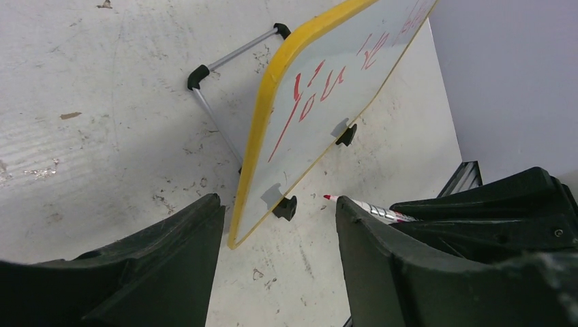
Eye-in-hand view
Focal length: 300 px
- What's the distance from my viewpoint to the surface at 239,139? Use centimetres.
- I'd say 30.0 centimetres.
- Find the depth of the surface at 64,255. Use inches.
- Looks like 7.8 inches.
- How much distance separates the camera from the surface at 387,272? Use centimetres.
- Estimated at 6.9 centimetres.
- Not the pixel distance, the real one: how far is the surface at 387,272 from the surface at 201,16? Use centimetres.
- About 29.1 centimetres.
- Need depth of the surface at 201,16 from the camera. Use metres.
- The camera is 0.281 metres from the surface at 201,16.
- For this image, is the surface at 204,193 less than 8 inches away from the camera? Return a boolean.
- false
